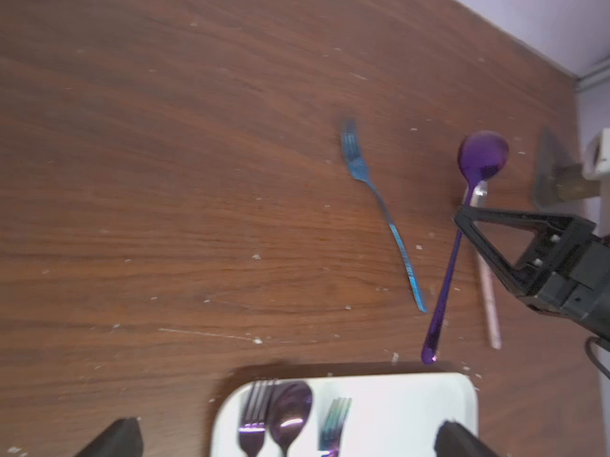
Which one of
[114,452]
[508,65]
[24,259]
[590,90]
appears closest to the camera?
[114,452]

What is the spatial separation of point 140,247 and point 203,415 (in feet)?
0.439

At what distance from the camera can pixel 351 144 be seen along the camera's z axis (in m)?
0.368

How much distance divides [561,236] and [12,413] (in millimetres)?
403

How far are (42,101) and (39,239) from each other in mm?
98

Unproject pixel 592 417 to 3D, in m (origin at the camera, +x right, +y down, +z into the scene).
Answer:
(0.483, 0.299, 0.558)

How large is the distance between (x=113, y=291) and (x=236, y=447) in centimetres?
15.0

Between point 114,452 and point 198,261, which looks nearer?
point 114,452

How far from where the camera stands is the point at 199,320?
25.4 cm

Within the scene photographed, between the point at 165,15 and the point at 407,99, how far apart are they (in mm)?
308

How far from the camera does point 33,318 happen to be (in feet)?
0.652

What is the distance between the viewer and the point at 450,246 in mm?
430

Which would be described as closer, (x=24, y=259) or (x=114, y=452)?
(x=114, y=452)

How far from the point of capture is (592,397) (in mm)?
570

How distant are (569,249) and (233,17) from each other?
35.6cm

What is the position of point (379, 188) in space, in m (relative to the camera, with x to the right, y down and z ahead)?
(0.087, -0.043, 0.386)

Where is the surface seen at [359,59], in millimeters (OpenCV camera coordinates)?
(67, -198, 413)

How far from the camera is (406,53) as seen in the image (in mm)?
462

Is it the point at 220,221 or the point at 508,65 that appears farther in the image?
the point at 508,65

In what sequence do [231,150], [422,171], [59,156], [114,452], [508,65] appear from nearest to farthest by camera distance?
[114,452] → [59,156] → [231,150] → [422,171] → [508,65]

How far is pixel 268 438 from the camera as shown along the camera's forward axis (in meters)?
0.260

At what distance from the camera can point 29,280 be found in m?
0.201

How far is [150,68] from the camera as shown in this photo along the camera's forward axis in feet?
0.901
